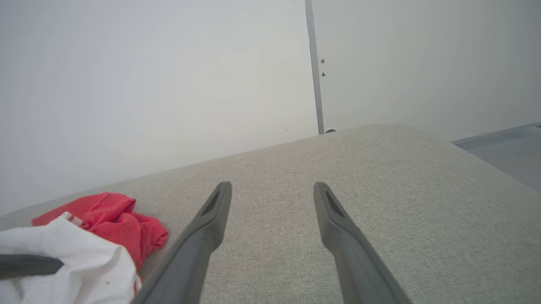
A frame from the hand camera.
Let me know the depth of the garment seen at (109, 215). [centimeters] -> 21.9 cm
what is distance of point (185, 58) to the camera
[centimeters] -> 52.1 cm
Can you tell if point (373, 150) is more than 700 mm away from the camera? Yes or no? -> No
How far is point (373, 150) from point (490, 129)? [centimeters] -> 83.0 cm
